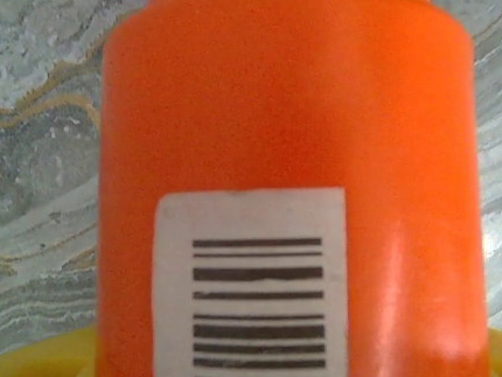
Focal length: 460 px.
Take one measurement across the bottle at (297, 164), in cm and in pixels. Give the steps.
Physical size ≈ 5.3 cm
Edges: (100, 164), (476, 164)
Size in pixels = 476 − 100 = 376 px
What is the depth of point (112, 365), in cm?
5.8
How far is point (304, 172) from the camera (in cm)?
5.3
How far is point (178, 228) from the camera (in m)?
0.05
